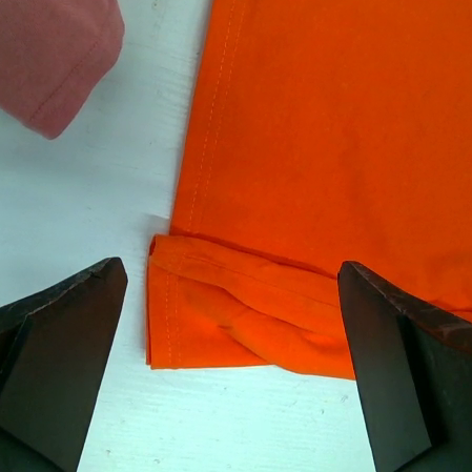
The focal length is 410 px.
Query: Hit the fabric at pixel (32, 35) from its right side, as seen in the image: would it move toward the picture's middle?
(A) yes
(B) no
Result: (B)
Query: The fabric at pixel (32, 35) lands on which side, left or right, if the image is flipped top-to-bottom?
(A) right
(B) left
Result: (B)
